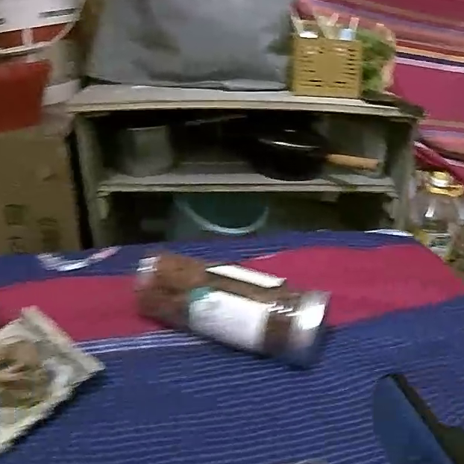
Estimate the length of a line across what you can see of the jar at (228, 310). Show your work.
Physical span ≈ 5.9 cm
Edge pixels: (219, 341), (241, 267)
Span in the image = √((241 − 219)² + (341 − 267)²) = 77 px
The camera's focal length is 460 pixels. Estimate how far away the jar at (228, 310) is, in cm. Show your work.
Depth = focal length × physical span / span in the image = 460 × 5.9 / 77 = 35.2 cm
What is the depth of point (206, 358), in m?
0.35
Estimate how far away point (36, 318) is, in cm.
36.7
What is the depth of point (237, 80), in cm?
98.0
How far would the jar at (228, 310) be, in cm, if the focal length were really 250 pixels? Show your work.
Depth = focal length × physical span / span in the image = 250 × 5.9 / 77 = 19.2 cm
